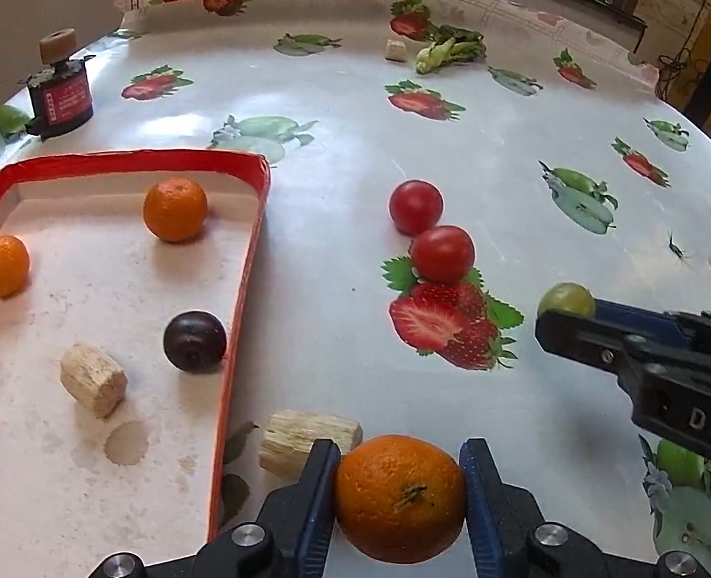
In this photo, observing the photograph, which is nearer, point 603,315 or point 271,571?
point 271,571

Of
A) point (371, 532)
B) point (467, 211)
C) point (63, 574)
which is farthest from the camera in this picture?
point (467, 211)

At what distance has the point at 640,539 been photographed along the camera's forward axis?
0.496 ft

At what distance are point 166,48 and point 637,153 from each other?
58.5cm

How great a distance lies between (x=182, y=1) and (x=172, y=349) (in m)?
0.565

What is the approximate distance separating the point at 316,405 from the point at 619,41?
1557 mm

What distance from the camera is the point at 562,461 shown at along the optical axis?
0.177m

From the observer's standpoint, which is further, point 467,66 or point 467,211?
point 467,66

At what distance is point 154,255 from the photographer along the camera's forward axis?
22.6 cm

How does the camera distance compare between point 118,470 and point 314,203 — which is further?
point 314,203

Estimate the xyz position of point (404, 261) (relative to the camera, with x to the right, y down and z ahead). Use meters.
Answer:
(0.028, -0.016, 0.249)

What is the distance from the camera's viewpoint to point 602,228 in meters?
0.307

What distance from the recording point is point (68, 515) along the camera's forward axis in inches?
5.21

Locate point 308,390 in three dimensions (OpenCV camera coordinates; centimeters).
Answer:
(-2.1, 4.4, 18.9)

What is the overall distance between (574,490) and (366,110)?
13.17 inches

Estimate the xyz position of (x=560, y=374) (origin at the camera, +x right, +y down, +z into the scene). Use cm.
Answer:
(10.7, 4.3, 21.0)

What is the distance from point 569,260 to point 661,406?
0.194 meters

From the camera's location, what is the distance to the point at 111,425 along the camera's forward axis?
0.162 m

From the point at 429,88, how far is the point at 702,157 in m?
0.414

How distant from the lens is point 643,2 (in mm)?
981

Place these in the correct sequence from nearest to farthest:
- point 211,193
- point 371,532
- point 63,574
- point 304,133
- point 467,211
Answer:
point 371,532 < point 63,574 < point 211,193 < point 467,211 < point 304,133

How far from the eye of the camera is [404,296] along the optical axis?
232 mm

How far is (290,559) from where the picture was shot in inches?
2.77
